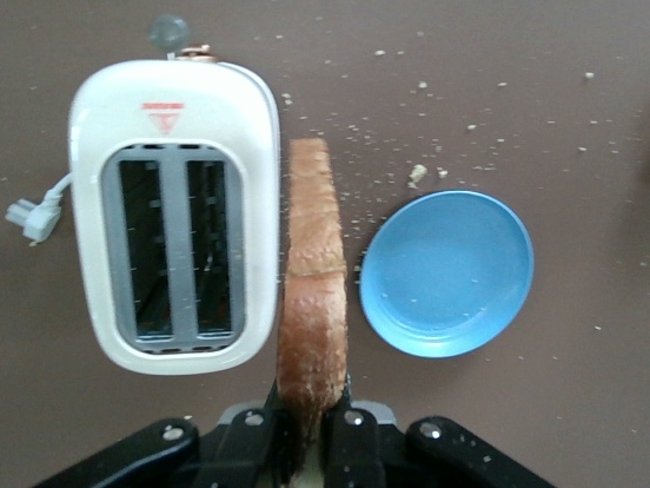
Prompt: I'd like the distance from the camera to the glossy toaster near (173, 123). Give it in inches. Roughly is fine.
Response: 11

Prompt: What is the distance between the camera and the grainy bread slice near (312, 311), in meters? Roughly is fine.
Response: 0.11

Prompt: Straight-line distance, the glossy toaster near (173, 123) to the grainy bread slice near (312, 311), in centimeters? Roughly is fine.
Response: 21

